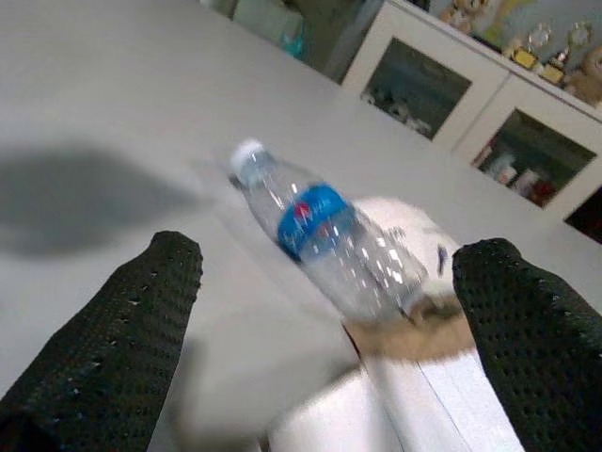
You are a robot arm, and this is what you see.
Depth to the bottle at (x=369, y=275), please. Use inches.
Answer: 8.9
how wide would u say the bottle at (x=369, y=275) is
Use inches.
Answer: 1.8
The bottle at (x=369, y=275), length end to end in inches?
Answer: 6.1
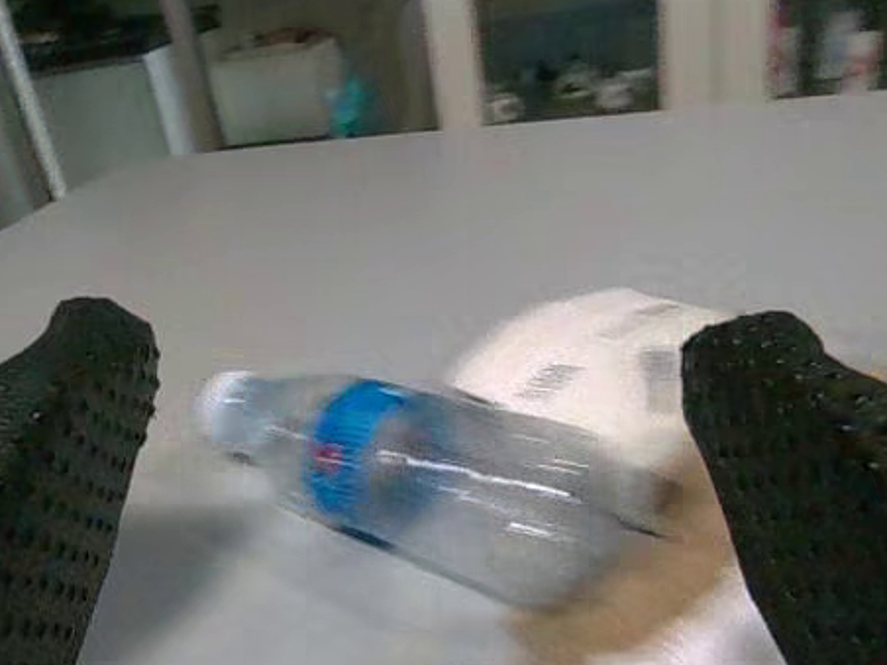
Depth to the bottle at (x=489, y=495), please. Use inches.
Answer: 9.2
